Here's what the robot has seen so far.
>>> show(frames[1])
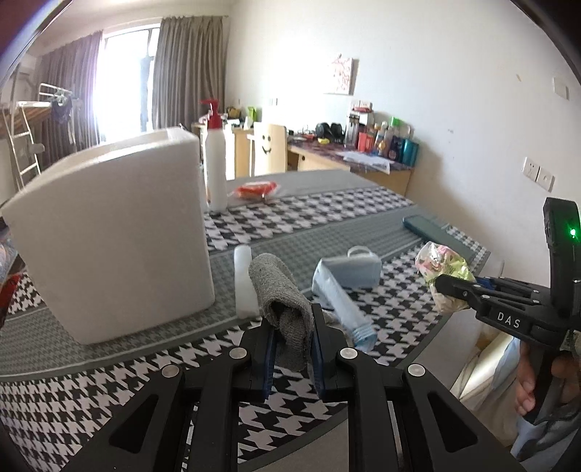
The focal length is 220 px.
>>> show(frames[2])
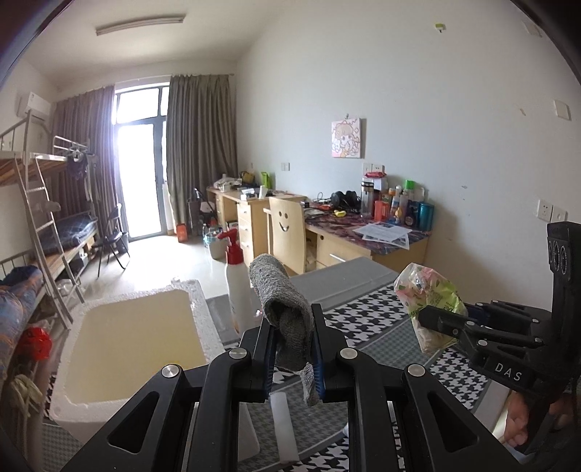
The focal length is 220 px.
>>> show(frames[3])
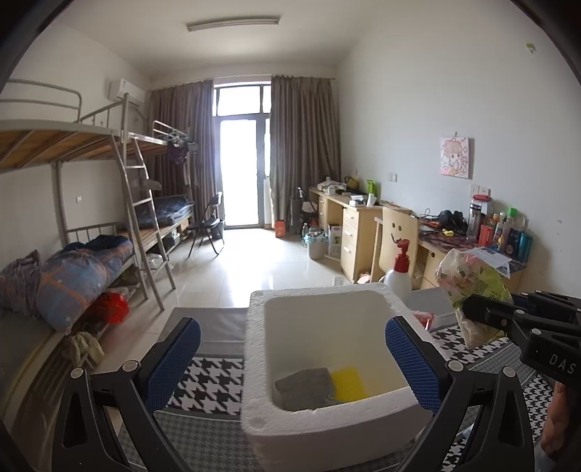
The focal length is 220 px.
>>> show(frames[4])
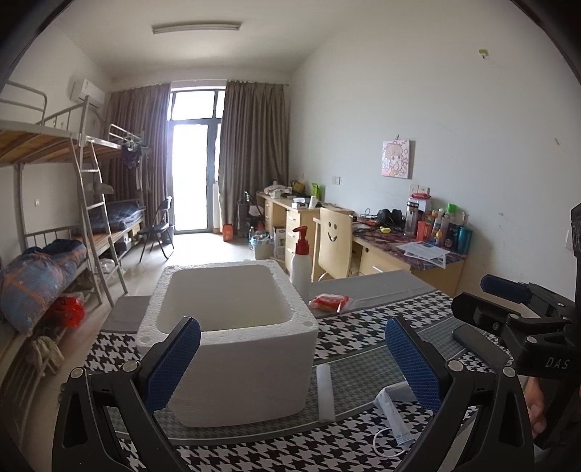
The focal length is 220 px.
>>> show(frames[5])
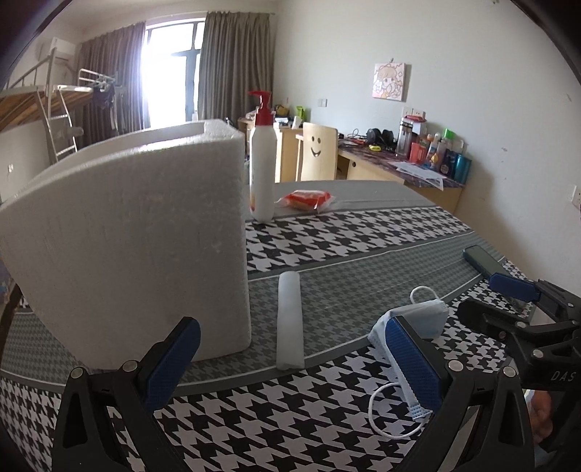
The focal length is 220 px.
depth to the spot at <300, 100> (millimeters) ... 2264
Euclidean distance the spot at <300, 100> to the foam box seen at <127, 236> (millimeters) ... 2863
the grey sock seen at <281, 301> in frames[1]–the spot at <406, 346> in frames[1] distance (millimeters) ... 172
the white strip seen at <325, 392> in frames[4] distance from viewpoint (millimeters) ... 278
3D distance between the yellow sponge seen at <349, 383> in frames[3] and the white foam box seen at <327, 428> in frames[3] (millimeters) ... 165
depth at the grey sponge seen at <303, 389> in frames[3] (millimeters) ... 240
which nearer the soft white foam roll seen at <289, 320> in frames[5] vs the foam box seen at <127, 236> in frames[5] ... foam box
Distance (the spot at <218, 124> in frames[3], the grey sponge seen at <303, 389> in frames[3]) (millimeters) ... 3988
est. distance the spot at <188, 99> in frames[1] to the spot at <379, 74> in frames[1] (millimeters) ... 3009
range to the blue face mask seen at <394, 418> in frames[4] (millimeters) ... 199
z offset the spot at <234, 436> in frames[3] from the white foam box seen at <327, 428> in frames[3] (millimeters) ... 106
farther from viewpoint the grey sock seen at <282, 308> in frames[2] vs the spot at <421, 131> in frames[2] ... spot at <421, 131> in frames[2]
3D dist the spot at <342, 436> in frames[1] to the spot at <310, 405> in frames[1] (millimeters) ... 38
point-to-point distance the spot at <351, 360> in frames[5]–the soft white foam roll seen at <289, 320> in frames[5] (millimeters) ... 66
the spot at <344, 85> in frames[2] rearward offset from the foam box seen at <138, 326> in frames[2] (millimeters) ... 1093
